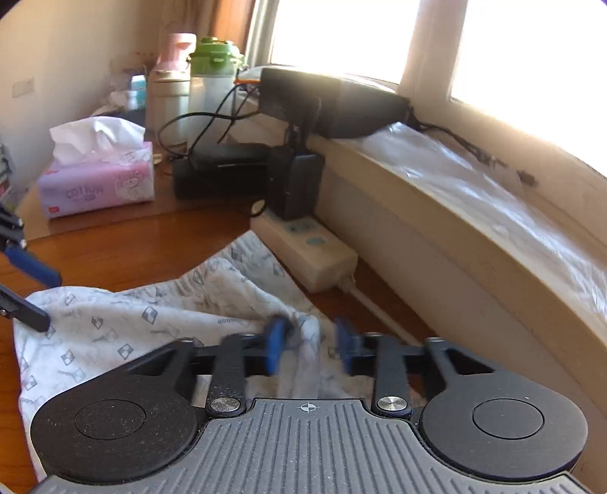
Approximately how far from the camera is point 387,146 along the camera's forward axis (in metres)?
0.23

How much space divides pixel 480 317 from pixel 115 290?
0.29 metres

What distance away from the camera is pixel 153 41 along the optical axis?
1009mm

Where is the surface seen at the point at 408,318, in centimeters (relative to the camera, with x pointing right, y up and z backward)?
(8.5, -5.1, -22.7)

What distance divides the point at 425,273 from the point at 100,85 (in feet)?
5.72

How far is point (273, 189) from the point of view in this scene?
27.4cm

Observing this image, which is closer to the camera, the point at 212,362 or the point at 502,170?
the point at 212,362

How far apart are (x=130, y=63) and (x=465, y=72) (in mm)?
1610

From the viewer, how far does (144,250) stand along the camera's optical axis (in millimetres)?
241

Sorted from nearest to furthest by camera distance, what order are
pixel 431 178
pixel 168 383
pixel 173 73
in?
pixel 168 383 < pixel 431 178 < pixel 173 73

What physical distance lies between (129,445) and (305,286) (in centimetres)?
20.5

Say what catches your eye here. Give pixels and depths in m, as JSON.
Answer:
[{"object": "white power strip", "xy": [307, 250], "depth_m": 0.241}, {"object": "black box", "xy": [216, 171], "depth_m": 0.326}, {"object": "green-lidded container", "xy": [214, 76], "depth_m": 0.350}, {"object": "black adapter", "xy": [296, 182], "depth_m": 0.264}]

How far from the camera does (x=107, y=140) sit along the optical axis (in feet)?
0.79

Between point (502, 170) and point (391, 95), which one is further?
point (391, 95)

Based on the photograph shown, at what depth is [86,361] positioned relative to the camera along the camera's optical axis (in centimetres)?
13.3

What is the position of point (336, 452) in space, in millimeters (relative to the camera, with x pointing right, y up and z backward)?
(5, -36, -44)

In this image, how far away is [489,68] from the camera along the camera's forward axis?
22.9 cm

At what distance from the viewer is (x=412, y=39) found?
28.4 centimetres
